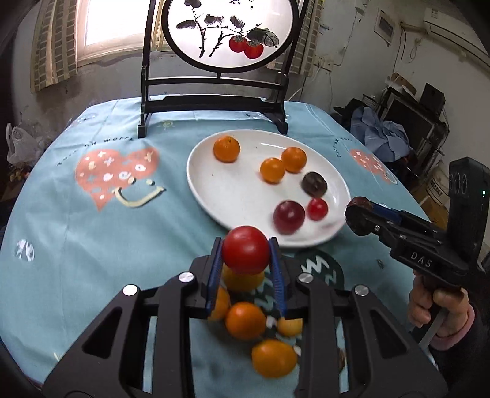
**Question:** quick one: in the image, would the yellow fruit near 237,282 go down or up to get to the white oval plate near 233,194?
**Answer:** up

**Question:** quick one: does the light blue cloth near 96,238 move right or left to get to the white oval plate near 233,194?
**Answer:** right

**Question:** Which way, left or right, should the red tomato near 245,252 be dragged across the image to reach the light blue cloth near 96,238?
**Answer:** left

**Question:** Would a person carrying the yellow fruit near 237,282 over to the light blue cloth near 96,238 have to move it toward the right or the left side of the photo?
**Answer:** left

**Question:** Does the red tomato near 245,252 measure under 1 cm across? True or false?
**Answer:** false

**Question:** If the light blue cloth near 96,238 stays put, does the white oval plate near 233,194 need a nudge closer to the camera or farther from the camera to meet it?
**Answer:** closer

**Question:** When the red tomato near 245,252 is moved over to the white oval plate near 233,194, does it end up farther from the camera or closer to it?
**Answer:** farther

